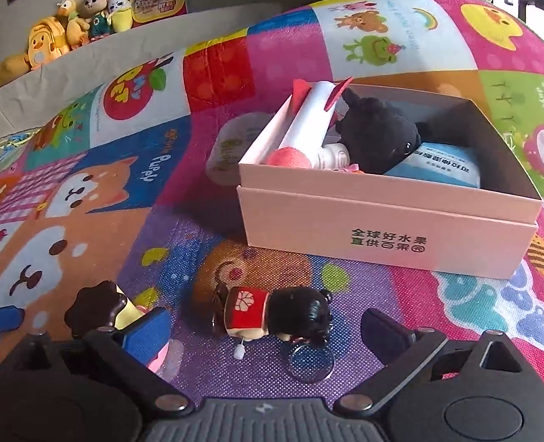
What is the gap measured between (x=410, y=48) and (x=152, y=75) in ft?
1.23

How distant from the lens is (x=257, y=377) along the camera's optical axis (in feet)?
0.50

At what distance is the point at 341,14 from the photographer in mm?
368

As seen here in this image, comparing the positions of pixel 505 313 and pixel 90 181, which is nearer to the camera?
pixel 505 313

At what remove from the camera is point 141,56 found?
3.137 feet

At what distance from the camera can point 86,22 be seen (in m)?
1.03

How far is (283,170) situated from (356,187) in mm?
44

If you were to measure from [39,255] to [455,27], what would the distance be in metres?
0.59

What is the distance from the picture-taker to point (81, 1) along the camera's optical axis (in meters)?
0.96

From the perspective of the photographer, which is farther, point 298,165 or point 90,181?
point 90,181

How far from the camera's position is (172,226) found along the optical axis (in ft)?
0.86

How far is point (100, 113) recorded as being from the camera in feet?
1.50

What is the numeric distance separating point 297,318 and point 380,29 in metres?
0.39

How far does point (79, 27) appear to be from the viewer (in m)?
1.03

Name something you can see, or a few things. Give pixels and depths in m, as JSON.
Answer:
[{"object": "doll keychain", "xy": [271, 314], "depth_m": 0.147}, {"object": "pink box", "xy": [385, 225], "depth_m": 0.184}]

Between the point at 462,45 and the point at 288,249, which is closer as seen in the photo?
the point at 288,249

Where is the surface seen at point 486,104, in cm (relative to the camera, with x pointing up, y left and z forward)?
(15.4, -27.8, 31.5)

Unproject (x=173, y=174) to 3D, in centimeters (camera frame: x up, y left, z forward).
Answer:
(5.3, 11.0, 34.0)
